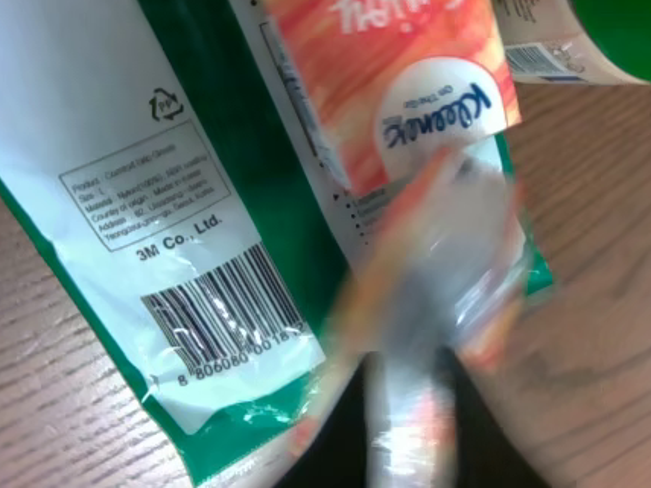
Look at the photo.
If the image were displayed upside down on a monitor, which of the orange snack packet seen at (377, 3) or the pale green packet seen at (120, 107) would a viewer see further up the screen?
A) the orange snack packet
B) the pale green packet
B) the pale green packet
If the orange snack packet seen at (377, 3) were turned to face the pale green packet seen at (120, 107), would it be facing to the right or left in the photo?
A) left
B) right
A) left
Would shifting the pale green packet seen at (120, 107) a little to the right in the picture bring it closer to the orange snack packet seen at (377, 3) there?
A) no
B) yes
B) yes
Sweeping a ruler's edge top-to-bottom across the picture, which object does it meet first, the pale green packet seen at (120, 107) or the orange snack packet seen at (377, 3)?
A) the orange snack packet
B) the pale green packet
A) the orange snack packet
